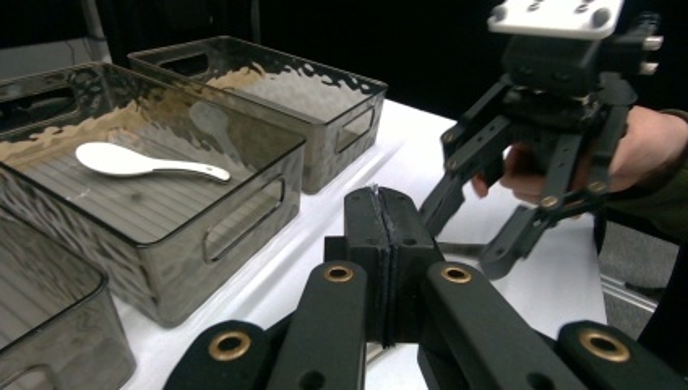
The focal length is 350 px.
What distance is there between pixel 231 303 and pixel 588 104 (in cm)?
25.1

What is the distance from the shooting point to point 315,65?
0.447 meters

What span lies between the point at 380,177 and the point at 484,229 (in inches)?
4.74

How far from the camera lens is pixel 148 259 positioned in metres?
0.184

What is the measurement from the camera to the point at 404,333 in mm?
84

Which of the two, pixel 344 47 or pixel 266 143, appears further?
pixel 344 47

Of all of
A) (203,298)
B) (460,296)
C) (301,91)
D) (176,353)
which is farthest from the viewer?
(301,91)

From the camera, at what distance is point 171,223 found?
298 millimetres

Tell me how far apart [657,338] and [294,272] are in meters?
0.456

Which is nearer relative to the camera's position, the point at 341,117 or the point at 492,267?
the point at 492,267

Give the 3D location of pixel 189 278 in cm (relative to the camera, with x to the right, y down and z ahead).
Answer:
(-9.5, 5.1, 21.6)

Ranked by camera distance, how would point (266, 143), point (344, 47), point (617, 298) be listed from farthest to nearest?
point (617, 298)
point (344, 47)
point (266, 143)

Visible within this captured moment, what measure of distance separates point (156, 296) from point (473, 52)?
83.1cm

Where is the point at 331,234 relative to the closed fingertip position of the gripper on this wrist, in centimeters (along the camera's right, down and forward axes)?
(-2.0, 2.7, 19.8)

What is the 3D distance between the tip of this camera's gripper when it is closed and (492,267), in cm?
9.0

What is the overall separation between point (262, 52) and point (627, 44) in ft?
1.349

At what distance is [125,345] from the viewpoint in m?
0.185

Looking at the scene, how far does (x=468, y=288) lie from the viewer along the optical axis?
0.068m

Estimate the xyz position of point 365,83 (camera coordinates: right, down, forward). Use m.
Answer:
(0.026, -0.135, 0.425)

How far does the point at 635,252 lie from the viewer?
1253 millimetres

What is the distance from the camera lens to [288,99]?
19.58 inches

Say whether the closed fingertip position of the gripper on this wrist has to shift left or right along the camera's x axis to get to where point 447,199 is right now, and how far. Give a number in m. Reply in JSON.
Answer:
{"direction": "right", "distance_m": 0.050}

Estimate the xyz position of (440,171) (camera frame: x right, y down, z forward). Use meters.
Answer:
(0.115, -0.029, 0.420)

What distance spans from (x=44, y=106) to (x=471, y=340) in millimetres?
434

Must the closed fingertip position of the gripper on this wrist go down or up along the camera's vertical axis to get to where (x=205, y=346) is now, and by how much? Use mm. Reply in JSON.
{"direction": "down", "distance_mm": 16}

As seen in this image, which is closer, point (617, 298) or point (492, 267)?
point (492, 267)

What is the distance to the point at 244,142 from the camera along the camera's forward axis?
0.331 meters
